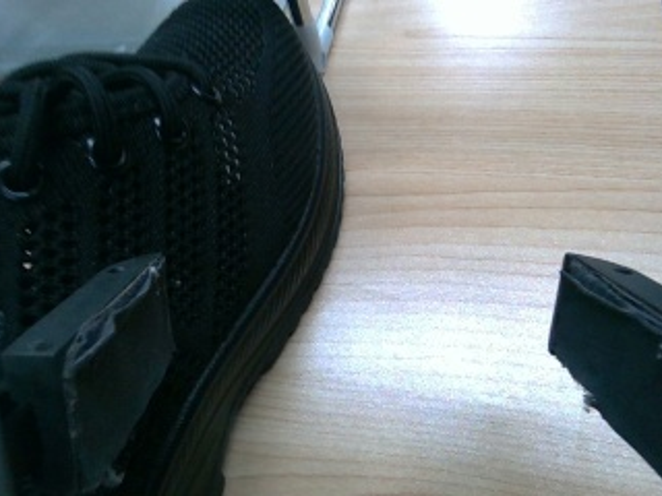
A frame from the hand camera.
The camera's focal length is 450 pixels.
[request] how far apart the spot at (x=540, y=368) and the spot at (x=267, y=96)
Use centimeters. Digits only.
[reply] 12.9
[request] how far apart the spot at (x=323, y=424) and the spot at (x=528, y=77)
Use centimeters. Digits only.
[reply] 17.2
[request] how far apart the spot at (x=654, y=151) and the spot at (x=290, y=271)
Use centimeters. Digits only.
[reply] 14.6
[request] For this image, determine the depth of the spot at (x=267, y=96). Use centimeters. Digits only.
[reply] 15.9
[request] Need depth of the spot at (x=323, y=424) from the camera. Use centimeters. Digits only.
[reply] 14.5
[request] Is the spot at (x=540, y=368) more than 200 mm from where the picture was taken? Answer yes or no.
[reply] No.
